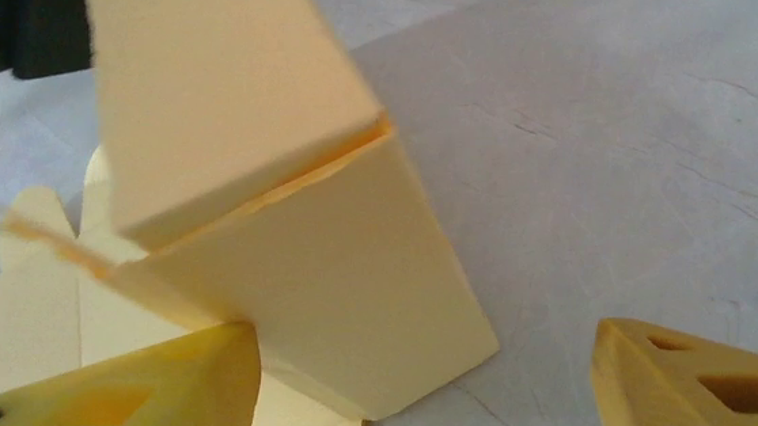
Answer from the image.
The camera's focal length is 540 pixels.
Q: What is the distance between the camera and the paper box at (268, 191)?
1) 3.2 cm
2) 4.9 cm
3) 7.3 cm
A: 3
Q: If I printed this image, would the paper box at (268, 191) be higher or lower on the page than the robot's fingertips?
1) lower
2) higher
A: 2
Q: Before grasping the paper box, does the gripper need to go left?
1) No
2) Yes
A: 2
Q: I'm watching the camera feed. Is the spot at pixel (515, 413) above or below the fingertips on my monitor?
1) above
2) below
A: 2
